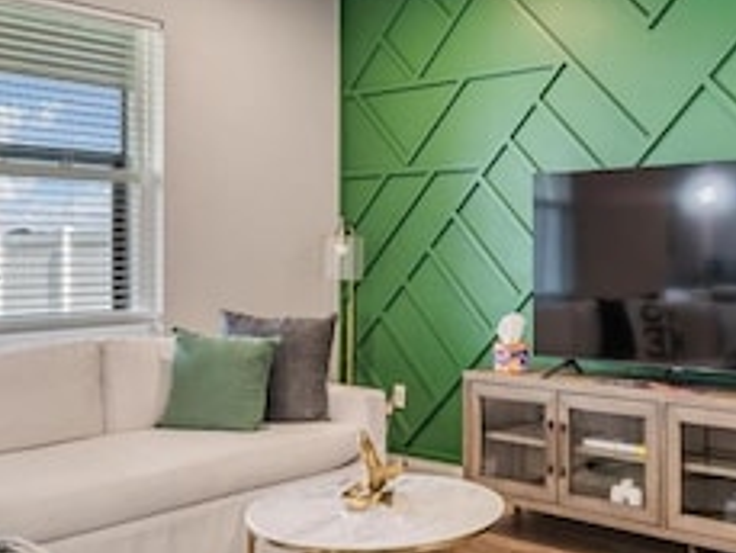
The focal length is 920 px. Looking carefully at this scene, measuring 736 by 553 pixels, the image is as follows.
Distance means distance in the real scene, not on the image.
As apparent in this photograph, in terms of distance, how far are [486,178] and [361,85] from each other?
1.02 meters

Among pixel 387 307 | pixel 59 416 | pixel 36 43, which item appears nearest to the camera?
pixel 59 416

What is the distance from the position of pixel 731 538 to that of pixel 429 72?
269 cm

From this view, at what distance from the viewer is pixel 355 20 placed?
505 centimetres

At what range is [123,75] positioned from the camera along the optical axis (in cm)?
443

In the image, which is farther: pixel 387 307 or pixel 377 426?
pixel 387 307

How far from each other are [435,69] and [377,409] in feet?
5.91

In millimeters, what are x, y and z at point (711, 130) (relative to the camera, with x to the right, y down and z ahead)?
(1397, -592, 3541)

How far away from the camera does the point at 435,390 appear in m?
4.67

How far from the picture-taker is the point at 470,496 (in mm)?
2627

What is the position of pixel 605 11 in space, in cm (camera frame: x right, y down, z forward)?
(105, -116, 391)

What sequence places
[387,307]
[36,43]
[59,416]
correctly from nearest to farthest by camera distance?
1. [59,416]
2. [36,43]
3. [387,307]

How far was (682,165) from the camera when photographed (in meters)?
3.39

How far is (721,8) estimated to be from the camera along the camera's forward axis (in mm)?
3499

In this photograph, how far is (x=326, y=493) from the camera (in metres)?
2.72

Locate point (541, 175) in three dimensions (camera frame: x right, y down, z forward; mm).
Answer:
(757, -433, 3856)

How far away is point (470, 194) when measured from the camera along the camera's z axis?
14.7 feet

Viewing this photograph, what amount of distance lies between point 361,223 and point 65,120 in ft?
5.07

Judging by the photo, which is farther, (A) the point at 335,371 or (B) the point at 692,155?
(A) the point at 335,371

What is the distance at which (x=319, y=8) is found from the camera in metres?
5.05

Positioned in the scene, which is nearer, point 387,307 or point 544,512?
point 544,512

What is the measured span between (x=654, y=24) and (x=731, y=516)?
202 centimetres

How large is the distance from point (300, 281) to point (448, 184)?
0.98 metres
